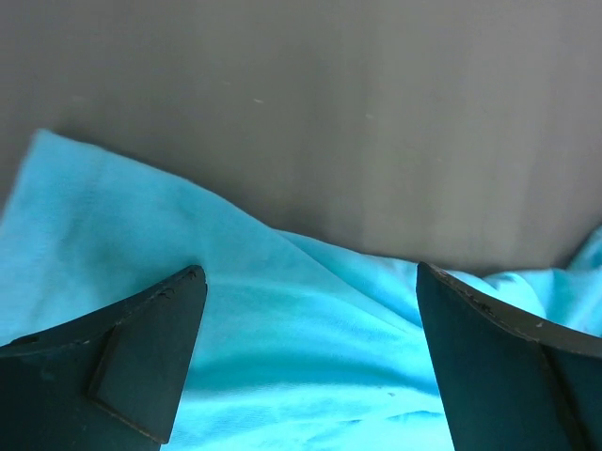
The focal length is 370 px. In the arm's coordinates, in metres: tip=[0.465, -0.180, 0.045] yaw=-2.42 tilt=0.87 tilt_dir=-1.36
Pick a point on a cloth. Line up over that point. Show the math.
Cloth: pixel (310, 359)
Spot straight below the gripper: (298, 268)
Error right in the image ≈ 0.008 m
Error up in the image ≈ -0.046 m
Image right, in the arm's axes = (cos(yaw), sin(yaw)) = (cos(-2.42), sin(-2.42)) = (-0.751, -0.661)
Image up, in the arm's axes = (-sin(yaw), cos(yaw)) = (0.661, -0.751)
Move = error right * image right + error up * image up = 0.008 * (-0.751, -0.661) + (-0.046) * (0.661, -0.751) = (-0.036, 0.029) m
Goal = tip + move = (0.465, -0.180) + (-0.036, 0.029) = (0.429, -0.151) m
Distance to move = sqrt((-0.036)^2 + 0.029^2) = 0.046 m
Lined up already (within 0.02 m)? 0.046 >= 0.02, so no
